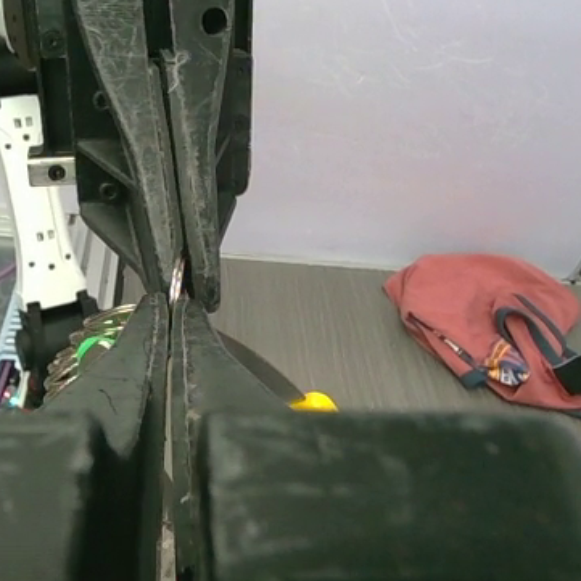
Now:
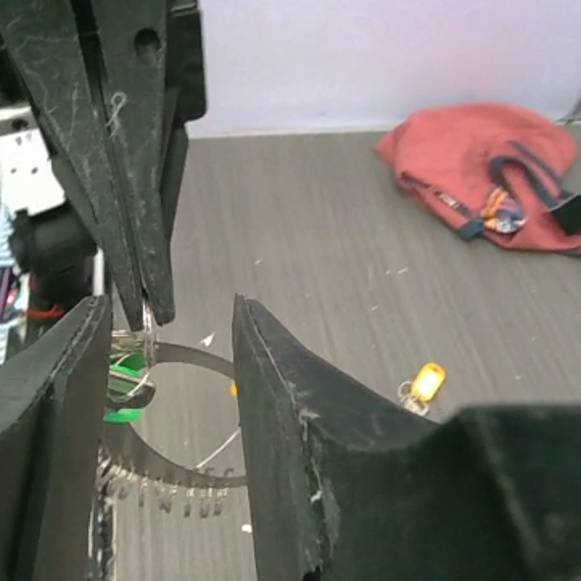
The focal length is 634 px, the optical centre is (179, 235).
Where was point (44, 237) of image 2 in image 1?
[51, 333]
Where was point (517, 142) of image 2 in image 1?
[521, 296]
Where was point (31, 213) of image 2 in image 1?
[43, 307]
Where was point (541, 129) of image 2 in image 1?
[545, 286]
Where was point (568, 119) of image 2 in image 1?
[572, 280]
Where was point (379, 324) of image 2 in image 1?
hidden
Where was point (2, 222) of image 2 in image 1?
[10, 316]
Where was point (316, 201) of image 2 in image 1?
[321, 332]
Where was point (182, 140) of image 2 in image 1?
moved
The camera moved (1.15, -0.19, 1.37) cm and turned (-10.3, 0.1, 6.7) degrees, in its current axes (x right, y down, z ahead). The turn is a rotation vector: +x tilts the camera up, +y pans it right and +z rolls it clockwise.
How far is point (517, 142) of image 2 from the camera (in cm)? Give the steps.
Match in image 1: (521, 296)
Lens distortion: small
Corrected for the turn = (521, 296) rotated by (10.3, -0.1, -6.7) degrees = (519, 141)
Shift in x = 519 - 517 = 2 px, too small to triangulate
Depth ≈ 78.9 cm
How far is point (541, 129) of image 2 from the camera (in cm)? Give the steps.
Match in image 1: (545, 286)
Lens distortion: small
Corrected for the turn = (545, 286) rotated by (10.3, -0.1, -6.7) degrees = (543, 129)
Shift in x = 543 - 541 = 2 px, too small to triangulate
Depth ≈ 82.2 cm
